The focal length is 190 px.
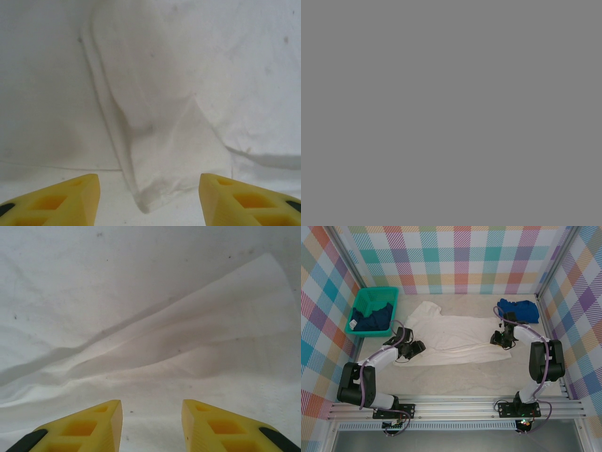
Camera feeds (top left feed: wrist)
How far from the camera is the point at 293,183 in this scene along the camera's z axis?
23.5cm

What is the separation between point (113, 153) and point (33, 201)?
0.202ft

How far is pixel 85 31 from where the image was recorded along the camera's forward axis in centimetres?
10.7

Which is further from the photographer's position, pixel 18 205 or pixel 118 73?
pixel 118 73

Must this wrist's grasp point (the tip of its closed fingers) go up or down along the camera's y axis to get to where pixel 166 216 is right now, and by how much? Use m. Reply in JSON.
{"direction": "down", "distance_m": 0.048}

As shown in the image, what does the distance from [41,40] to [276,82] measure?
21.2cm

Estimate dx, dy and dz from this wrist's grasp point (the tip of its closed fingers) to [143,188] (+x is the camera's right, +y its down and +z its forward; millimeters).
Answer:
(-4, 20, 43)

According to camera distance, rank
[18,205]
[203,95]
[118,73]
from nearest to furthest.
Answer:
[18,205] → [118,73] → [203,95]

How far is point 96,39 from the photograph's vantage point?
110 mm

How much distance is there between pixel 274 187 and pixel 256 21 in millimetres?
186

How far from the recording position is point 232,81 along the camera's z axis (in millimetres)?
162

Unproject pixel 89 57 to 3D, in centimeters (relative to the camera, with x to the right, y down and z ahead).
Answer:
(-3.5, -3.4, 10.9)

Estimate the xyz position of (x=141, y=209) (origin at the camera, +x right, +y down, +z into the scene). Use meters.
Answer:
(-0.005, 0.071, 0.137)

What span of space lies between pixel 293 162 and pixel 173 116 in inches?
7.61

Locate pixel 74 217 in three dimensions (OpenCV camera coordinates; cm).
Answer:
(-2.6, 3.6, 6.4)

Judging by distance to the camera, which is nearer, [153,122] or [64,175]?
[64,175]

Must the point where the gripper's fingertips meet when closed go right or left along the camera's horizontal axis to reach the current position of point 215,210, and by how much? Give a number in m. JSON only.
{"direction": "right", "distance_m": 0.026}

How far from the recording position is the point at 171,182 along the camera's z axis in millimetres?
144

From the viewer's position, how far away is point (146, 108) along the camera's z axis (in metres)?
0.130

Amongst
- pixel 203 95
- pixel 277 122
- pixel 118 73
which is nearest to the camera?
pixel 118 73

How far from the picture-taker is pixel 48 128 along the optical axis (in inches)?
4.15

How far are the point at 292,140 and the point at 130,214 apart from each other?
209mm

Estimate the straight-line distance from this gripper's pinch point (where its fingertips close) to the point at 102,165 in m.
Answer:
0.042

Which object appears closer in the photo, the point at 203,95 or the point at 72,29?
the point at 72,29

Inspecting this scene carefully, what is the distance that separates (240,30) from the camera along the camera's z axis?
0.158m

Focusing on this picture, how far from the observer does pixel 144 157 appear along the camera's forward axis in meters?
0.135

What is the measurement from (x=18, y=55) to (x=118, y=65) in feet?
0.175
